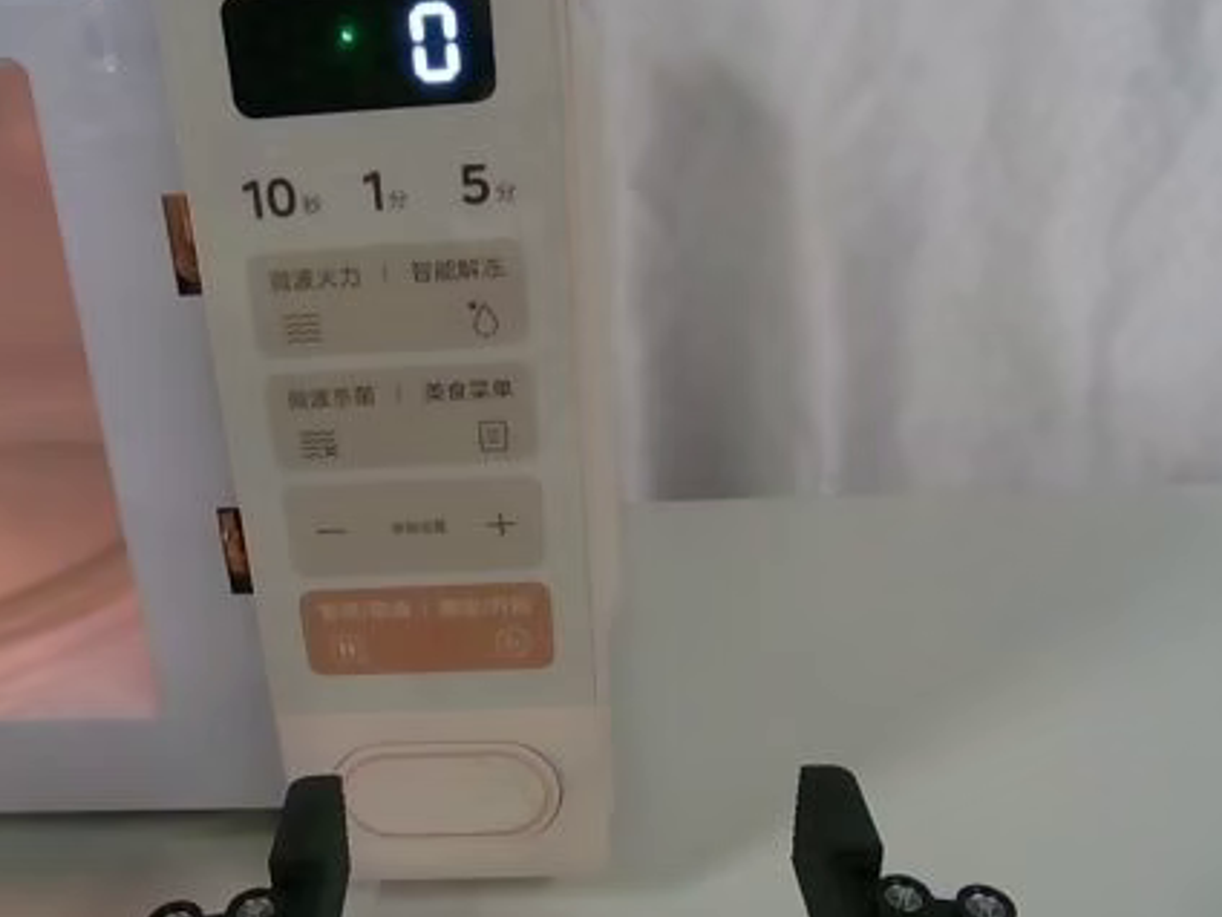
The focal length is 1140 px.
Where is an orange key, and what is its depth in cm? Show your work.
Location: (425, 632)
Opposite edges: (304, 634), (552, 624)
Span in pixels = √((552 − 304)² + (634 − 624)²) = 248 px
True span ≈ 5.9 cm
Distance from the camera = focal length × true span / span in pixels = 1140 × 5.9 / 248 = 27.1 cm
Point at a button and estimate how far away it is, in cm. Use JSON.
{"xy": [451, 794], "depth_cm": 28.5}
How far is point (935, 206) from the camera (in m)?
0.566
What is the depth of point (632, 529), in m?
0.506
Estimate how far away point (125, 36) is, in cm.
22.4
